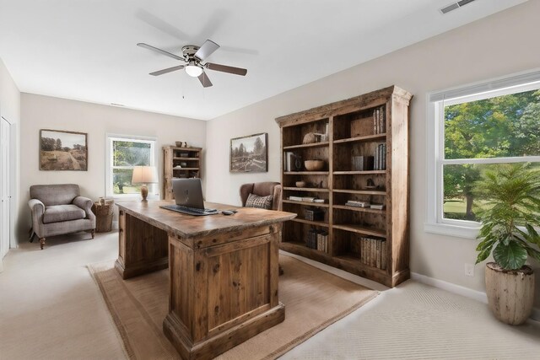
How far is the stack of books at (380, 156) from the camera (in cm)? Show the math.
Edges: (380, 143), (380, 170)
Physical size ≈ 29.8 cm
Size in the image = 170 − 143 = 27 px
Focal length ≈ 250 px
Distance from the camera = focal length × physical size / size in the image = 250 × 29.8 / 27 = 275.9 cm
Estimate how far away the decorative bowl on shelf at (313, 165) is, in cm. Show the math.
Edges: (304, 165), (324, 165)
Physical size ≈ 27.8 cm
Size in the image = 324 − 304 = 20 px
Distance from the camera = focal length × physical size / size in the image = 250 × 27.8 / 20 = 347.5 cm
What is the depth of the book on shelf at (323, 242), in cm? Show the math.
Edges: (323, 231), (323, 252)
Physical size ≈ 27.3 cm
Size in the image = 252 − 231 = 21 px
Distance from the camera = focal length × physical size / size in the image = 250 × 27.3 / 21 = 325.0 cm
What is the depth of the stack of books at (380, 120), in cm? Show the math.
Edges: (379, 106), (379, 133)
Physical size ≈ 29.9 cm
Size in the image = 133 − 106 = 27 px
Distance from the camera = focal length × physical size / size in the image = 250 × 29.9 / 27 = 276.9 cm
